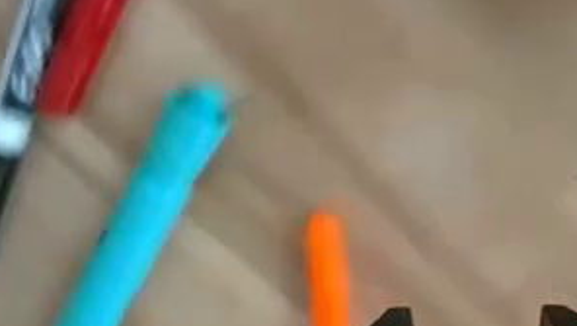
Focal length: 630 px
Find the depth of the orange marker at pixel x=324, y=285. [inches]
approx. 8 in

Between the spot at x=43, y=264 and the spot at x=139, y=20, what's closest to the camera?
the spot at x=139, y=20

The spot at x=65, y=235 — depth? [inches]
approx. 9 in

